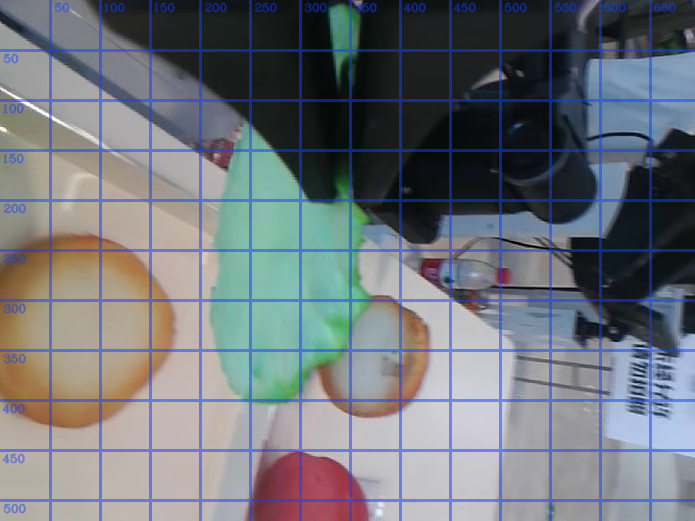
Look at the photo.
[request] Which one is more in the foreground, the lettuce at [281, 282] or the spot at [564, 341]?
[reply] the lettuce at [281, 282]
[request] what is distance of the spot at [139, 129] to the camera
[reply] approximately 0.318 m
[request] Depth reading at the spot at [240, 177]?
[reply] approximately 0.154 m
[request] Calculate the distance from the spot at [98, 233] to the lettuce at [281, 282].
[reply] approximately 0.206 m
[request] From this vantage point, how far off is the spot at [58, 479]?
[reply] approximately 0.290 m
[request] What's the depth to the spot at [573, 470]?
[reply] approximately 3.594 m
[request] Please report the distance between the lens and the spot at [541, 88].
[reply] approximately 0.447 m
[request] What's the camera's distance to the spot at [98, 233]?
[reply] approximately 0.301 m
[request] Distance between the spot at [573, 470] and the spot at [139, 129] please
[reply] approximately 3.928 m
